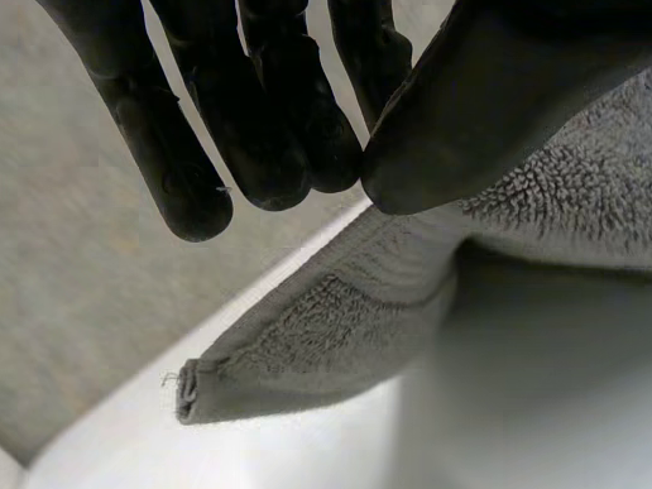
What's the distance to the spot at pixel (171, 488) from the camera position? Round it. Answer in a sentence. The depth of the spot at pixel (171, 488) is 40 centimetres.
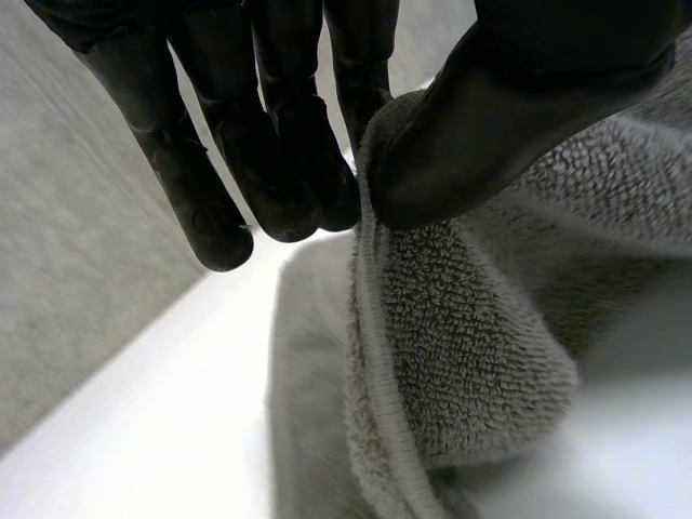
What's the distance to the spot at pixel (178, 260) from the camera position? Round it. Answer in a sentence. The depth of the spot at pixel (178, 260) is 63 centimetres.
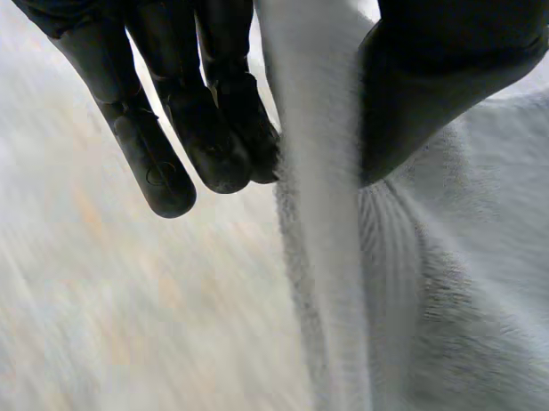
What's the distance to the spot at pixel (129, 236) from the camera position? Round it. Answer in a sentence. The depth of the spot at pixel (129, 236) is 52 centimetres.
